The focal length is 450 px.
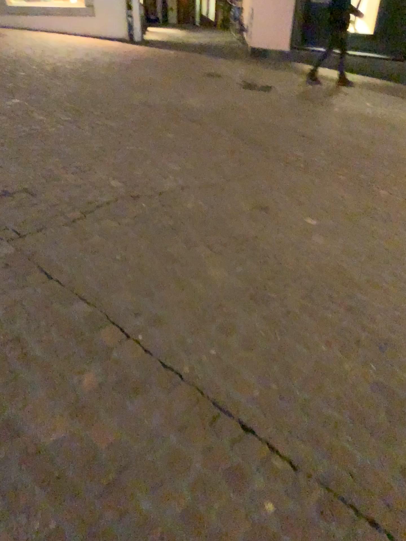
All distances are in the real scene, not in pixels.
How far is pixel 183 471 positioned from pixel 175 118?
426cm

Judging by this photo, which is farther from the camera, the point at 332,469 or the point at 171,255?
the point at 171,255

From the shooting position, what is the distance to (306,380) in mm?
1753

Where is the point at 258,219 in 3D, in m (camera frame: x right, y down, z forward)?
(0.37, -0.30, 2.97)

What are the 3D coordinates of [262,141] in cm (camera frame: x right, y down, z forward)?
(62, -128, 468)

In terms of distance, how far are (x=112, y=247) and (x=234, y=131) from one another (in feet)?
9.66

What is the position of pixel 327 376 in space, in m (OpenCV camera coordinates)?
(0.50, 0.44, 1.79)

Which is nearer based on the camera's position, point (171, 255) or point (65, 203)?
point (171, 255)

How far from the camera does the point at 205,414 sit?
5.06 ft

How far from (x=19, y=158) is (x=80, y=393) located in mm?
2390

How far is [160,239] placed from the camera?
8.39 ft

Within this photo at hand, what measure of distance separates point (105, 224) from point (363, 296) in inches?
58.3

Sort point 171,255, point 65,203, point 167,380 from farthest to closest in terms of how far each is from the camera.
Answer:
point 65,203 → point 171,255 → point 167,380

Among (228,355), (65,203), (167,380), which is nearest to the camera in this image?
(167,380)

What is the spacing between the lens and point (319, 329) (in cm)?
204

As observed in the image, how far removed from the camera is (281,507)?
4.23ft

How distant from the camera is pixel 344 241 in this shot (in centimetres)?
288

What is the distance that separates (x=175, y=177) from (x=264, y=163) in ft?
3.35

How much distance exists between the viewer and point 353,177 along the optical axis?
411 centimetres

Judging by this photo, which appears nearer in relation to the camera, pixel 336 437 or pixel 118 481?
pixel 118 481

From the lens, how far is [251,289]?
2246mm

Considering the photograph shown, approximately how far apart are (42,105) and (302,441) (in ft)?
14.1

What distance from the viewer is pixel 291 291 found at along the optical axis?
7.47 feet
